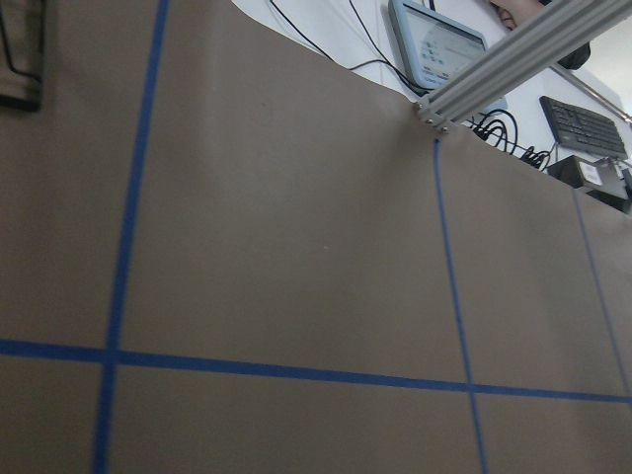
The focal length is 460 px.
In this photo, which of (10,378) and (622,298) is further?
(622,298)

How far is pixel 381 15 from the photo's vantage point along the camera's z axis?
90.3 cm

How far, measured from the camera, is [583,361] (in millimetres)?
708

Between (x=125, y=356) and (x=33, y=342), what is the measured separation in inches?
2.48

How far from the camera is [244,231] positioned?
442 mm

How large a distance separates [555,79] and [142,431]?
1.442 m

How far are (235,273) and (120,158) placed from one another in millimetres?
141

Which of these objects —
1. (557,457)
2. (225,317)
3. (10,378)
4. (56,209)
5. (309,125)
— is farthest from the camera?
(557,457)

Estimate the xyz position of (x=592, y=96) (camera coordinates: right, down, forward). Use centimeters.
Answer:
(90.1, -46.6, 149.1)

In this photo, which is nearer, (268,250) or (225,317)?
(225,317)

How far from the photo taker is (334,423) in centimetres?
42.9

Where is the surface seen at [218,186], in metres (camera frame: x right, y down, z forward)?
(-0.094, -0.051, 0.442)

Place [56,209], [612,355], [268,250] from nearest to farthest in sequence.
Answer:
[56,209], [268,250], [612,355]

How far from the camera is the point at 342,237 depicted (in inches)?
20.14

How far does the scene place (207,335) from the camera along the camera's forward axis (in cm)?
38.9

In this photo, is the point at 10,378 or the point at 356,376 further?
the point at 356,376

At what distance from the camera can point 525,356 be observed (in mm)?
630

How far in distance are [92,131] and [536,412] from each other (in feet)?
2.019

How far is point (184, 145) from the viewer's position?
0.435m

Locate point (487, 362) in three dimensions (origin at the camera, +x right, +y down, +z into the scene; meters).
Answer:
(0.217, 0.157, 0.580)

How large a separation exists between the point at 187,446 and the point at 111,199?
207 millimetres

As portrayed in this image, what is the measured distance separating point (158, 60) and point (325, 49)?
38.5 cm

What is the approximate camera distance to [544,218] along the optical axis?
0.793m
